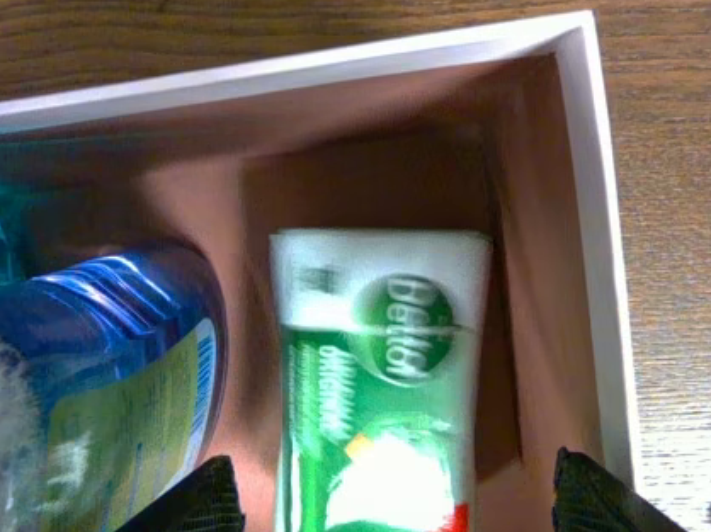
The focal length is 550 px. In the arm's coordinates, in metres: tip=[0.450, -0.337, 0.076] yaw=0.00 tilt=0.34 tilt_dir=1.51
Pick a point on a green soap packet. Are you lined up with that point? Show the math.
Green soap packet: at (380, 289)
Where the gripper would land: (395, 394)
Error right in the picture ~ -0.004 m
Error up in the picture ~ 0.028 m
Picture right, in the arm's axes = (cos(yaw), sin(yaw)) = (cos(0.00), sin(0.00)) = (1.000, 0.000)
Picture up, in the arm's axes = (-sin(yaw), cos(yaw)) = (0.000, 1.000)
Move = error right * picture right + error up * picture up = -0.004 * (1.000, 0.000) + 0.028 * (0.000, 1.000) = (-0.004, 0.028) m
Goal = tip + move = (0.450, -0.337) + (-0.004, 0.028) = (0.446, -0.309) m
Length of the move = sqrt((-0.004)**2 + 0.028**2) = 0.028 m
Lined up (within 0.02 m)? 0.028 >= 0.02, so no
